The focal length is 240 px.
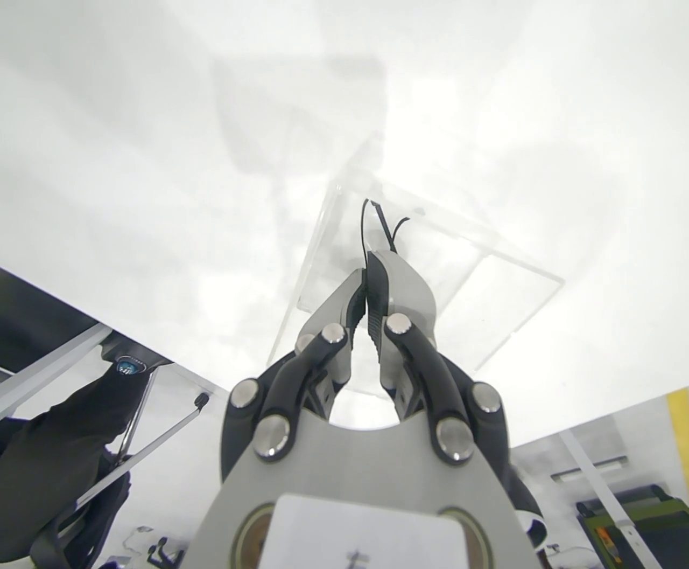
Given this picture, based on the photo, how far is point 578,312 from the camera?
156 millimetres

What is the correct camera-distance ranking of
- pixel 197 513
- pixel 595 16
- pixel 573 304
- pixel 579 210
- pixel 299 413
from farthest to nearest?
pixel 197 513
pixel 573 304
pixel 579 210
pixel 595 16
pixel 299 413

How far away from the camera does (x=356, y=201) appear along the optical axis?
0.120m

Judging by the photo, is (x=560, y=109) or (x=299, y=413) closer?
(x=299, y=413)

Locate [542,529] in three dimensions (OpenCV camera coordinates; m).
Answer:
(1.072, 1.596, 1.443)

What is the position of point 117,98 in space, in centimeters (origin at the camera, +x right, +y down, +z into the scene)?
(-10.2, -6.9, 9.9)

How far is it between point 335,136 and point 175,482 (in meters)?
2.713

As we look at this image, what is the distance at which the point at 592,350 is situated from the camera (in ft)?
0.568

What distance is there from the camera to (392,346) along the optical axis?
0.079 meters

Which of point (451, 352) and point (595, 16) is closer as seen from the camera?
point (595, 16)

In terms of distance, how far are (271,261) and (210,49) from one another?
0.300ft

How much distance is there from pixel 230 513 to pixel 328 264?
10.2cm

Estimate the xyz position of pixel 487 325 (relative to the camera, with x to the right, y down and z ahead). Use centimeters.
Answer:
(8.3, 4.0, 16.1)

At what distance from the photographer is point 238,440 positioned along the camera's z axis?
6.2cm

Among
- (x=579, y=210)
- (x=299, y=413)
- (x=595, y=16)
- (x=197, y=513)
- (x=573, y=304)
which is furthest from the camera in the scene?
(x=197, y=513)

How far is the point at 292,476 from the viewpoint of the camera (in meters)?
0.053

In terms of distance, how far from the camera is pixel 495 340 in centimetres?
16.8

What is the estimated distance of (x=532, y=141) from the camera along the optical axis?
0.108 meters

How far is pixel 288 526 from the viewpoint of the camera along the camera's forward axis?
47 millimetres

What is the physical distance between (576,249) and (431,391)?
0.424ft

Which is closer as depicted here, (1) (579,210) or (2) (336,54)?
(2) (336,54)

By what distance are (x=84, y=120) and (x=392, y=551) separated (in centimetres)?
17.9

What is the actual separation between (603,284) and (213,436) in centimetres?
196.9
